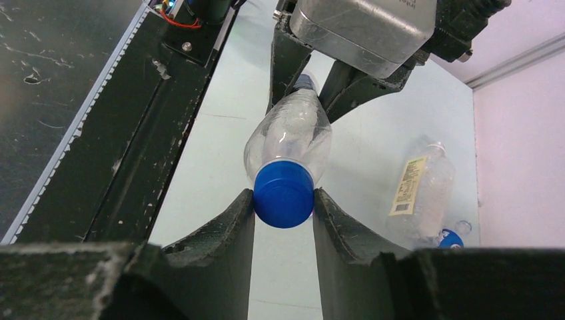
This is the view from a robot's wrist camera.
Say the depth of the spot at pixel 422,100. In m, please.
Depth: 0.720 m.

Where in the image do you see any cap, and how far from the camera (in m)?
283,194, 0.132 m

If I'm looking through this camera, how far away is the spot at pixel 180,74 in m?
The spot at pixel 180,74 sits about 0.436 m away.

